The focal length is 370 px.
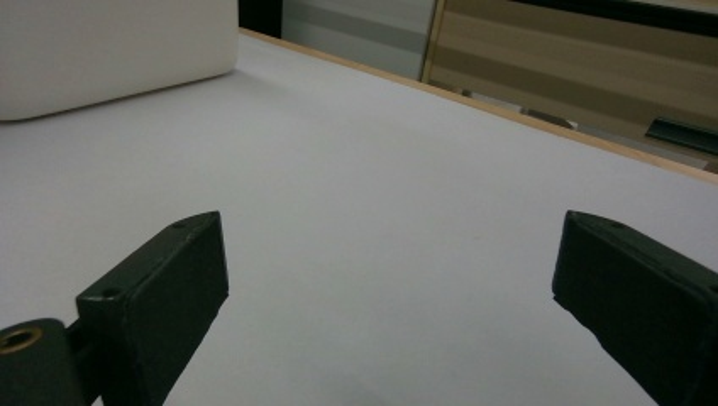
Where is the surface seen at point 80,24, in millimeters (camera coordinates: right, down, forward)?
(-212, -136, 278)

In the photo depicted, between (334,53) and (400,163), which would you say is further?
(334,53)

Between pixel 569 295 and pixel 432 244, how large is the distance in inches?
5.04

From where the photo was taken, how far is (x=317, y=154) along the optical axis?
291 mm

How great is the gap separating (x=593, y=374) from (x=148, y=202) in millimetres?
249

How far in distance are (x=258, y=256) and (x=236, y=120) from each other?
0.172 meters

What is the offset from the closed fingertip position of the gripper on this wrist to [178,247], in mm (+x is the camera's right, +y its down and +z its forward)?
(-45, 2, -39)

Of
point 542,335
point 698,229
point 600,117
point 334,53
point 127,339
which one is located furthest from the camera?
point 334,53

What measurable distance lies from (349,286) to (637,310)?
12.9 centimetres

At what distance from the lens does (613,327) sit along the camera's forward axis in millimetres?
79

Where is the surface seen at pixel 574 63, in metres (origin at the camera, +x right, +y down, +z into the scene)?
(0.716, -0.461, 1.210)

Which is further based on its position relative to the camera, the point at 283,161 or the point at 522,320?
the point at 283,161

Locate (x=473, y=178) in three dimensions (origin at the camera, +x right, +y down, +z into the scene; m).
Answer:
(0.090, -0.019, 0.288)

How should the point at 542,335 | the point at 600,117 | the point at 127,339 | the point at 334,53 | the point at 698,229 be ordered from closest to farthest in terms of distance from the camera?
the point at 127,339 < the point at 542,335 < the point at 698,229 < the point at 600,117 < the point at 334,53

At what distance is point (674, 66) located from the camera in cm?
107.5

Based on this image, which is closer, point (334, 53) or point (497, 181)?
point (497, 181)

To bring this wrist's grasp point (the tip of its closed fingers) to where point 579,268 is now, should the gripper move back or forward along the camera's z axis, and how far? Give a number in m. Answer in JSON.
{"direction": "back", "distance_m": 0.025}

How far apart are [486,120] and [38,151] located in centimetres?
38.7

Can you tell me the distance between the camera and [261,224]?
0.216 meters

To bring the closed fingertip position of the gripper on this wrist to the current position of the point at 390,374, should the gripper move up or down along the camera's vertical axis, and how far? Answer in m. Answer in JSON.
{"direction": "down", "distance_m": 0.064}

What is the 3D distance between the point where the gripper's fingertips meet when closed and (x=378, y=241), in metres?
0.105

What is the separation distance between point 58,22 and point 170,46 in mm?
87

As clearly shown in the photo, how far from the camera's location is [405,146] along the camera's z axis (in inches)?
12.59

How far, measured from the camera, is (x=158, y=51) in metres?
0.335

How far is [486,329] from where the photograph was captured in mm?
174

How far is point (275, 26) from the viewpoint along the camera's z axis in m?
1.441

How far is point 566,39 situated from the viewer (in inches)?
46.91
